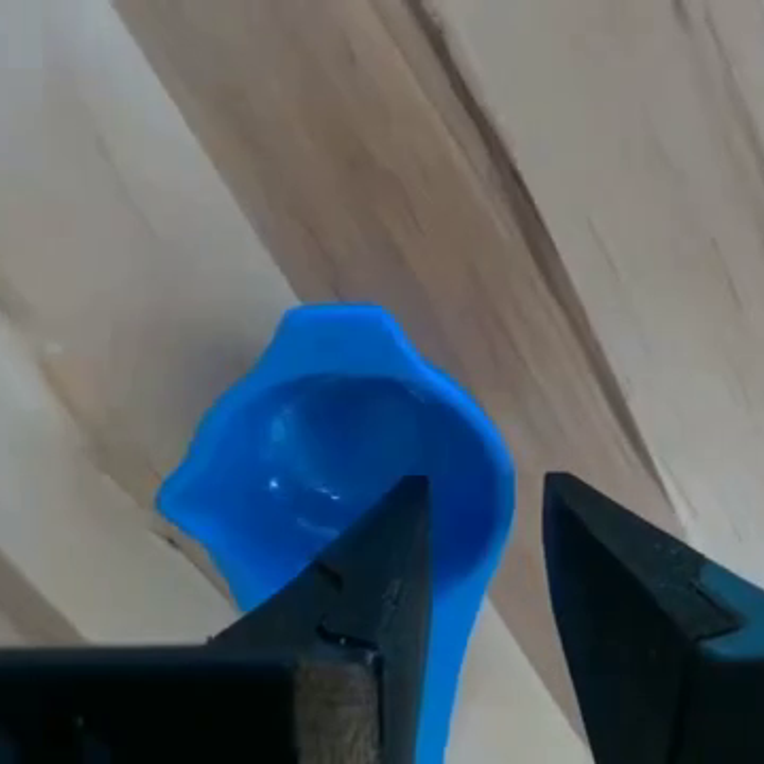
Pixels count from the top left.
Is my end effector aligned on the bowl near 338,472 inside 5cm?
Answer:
yes
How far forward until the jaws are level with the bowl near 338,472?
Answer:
approximately 0.023m
